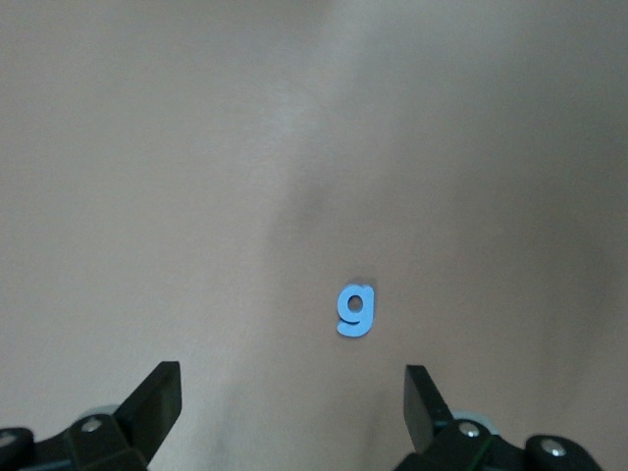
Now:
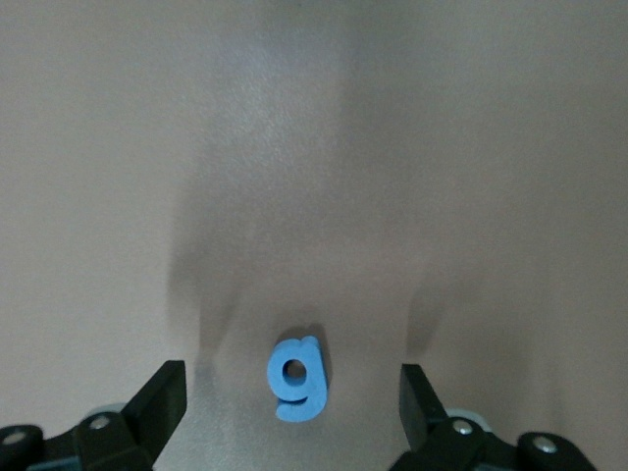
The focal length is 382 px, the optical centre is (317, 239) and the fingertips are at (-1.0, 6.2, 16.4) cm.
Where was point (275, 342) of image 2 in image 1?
[344, 284]
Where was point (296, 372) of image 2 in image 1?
[356, 303]
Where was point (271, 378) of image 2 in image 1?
[339, 304]
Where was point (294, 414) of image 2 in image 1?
[349, 330]
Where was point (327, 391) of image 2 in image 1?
[373, 320]
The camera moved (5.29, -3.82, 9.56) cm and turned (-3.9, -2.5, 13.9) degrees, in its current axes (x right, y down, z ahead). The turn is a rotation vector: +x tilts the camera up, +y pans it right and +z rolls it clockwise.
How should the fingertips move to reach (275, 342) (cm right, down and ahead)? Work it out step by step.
In image 1: (344, 284)
Lens distortion: small
Without the rotation = (344, 284) rotated by (3.9, 2.5, -13.9) degrees = (367, 248)
Parallax in y = 248 - 342 = -94 px
Pixels from centre = 248 - 239 = 9 px
Depth = (focal length * move down - pixels from centre * move ahead) / parallax = (382 * (-3.82) - 9 * 9.56) / (-94) = (-1459.24 - 86.04) / (-94) = -1545.28 / (-94) = 16.4 cm
Right of the camera = (x - centre x) * depth / focal length = (275 - 317) * 16.4 / 382 = -1.8 cm
Down from the camera = (y - centre y) * depth / focal length = (342 - 239) * 16.4 / 382 = 4.4 cm
From the fingertips = (right, down, depth) - fingertips = (-1.8, 4.4, 16.4) - (-1.0, 6.2, 16.4) = (-0.8, -1.8, 0.0) cm
Between the fingers? maybe
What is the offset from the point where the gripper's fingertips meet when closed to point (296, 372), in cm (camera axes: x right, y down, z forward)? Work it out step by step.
In image 1: (356, 303)
Lens distortion: small
Without the rotation = (356, 303) rotated by (3.9, 2.5, -13.9) degrees = (383, 264)
Parallax in y = 264 - 372 = -108 px
Pixels from centre = 264 - 239 = 25 px
Depth = (focal length * move down - pixels from centre * move ahead) / parallax = (382 * (-3.82) - 25 * 9.56) / (-108) = (-1459.24 - 239) / (-108) = -1698.24 / (-108) = 15.7 cm
Right of the camera = (x - centre x) * depth / focal length = (296 - 317) * 15.7 / 382 = -0.9 cm
Down from the camera = (y - centre y) * depth / focal length = (372 - 239) * 15.7 / 382 = 5.5 cm
From the fingertips = (right, down, depth) - fingertips = (-0.9, 5.5, 15.7) - (-1.0, 6.2, 16.4) = (0.1, -0.7, -0.7) cm
Between the fingers? yes
